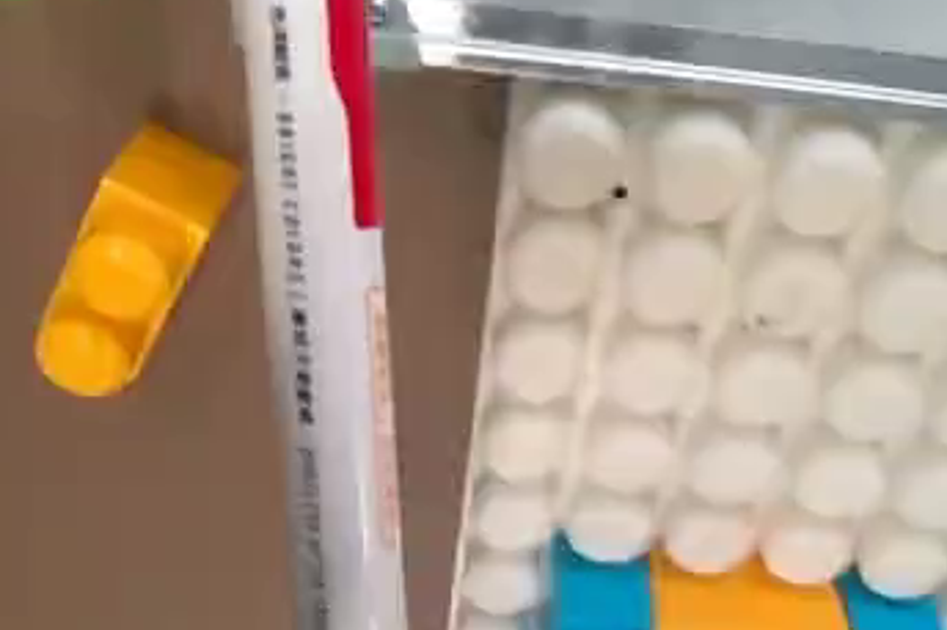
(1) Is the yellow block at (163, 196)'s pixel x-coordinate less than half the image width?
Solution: yes
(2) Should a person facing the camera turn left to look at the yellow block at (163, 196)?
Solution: no
